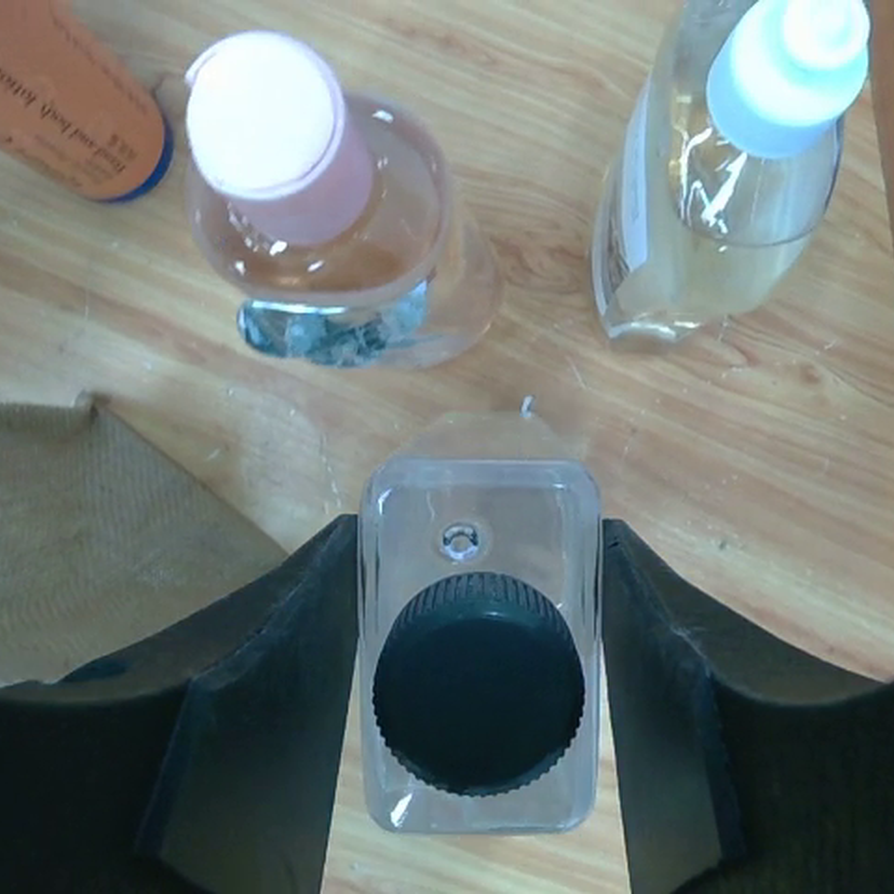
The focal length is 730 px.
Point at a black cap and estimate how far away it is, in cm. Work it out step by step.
Position in the image: (477, 671)
Edges: (478, 574), (478, 794)
Size in the image = 794 - 574 = 220 px
True size: about 3.5 cm
Distance = focal length * true size / size in the image = 730 * 3.5 / 220 = 11.6 cm
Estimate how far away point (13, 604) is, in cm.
22.1
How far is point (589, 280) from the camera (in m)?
0.33
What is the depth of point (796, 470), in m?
0.34
